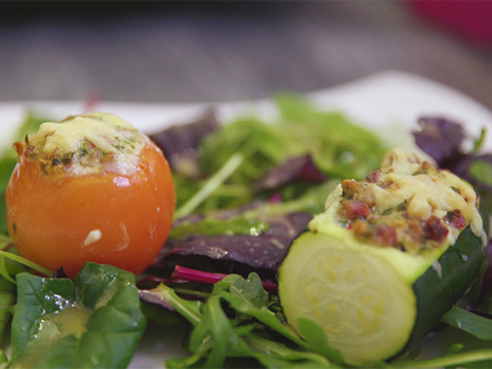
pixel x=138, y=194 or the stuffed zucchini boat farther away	Pixel x=138, y=194
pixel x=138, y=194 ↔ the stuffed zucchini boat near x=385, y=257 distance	4 inches
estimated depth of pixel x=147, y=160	12 inches
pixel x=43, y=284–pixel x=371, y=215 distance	4 inches
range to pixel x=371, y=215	10 inches
